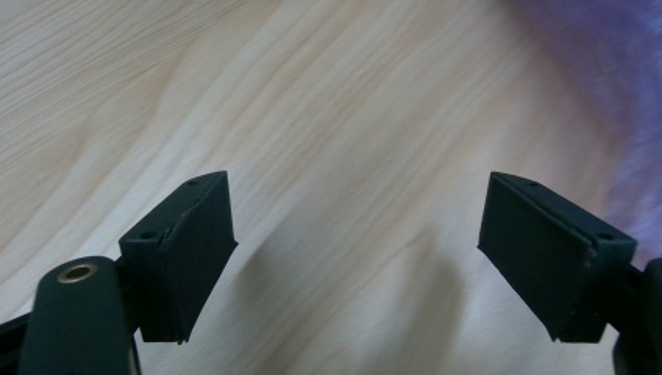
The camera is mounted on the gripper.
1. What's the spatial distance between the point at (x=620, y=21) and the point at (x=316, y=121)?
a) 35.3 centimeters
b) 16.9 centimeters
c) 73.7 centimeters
b) 16.9 centimeters
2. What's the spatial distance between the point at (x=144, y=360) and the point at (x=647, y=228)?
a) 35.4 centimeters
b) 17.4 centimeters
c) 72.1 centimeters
b) 17.4 centimeters
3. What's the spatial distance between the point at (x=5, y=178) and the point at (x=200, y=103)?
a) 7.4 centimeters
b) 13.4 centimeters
a) 7.4 centimeters
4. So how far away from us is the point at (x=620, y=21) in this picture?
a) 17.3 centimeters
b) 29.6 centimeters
a) 17.3 centimeters
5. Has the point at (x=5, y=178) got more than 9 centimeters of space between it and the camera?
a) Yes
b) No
a) Yes
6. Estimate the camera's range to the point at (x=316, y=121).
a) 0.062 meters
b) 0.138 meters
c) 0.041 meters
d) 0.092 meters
b) 0.138 meters
